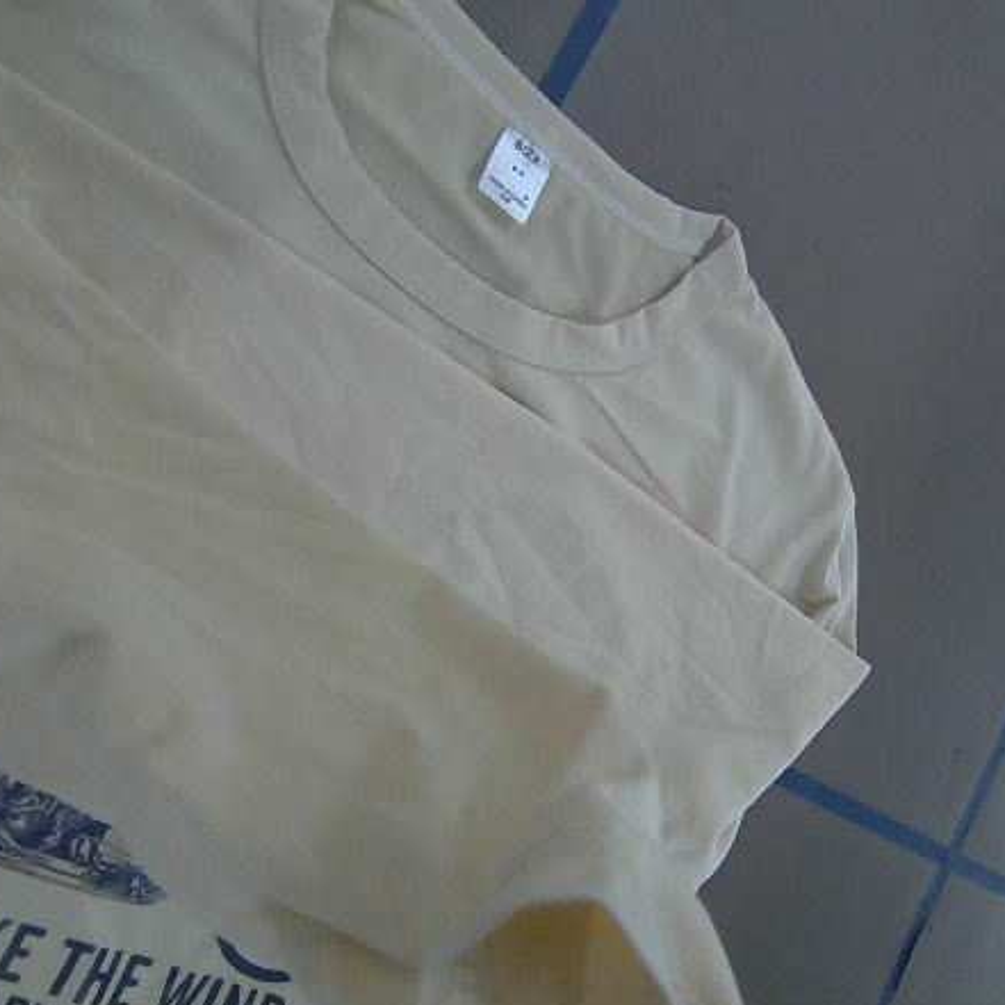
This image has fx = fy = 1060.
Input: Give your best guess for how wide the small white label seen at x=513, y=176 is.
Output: I'd put it at 0.019 m.
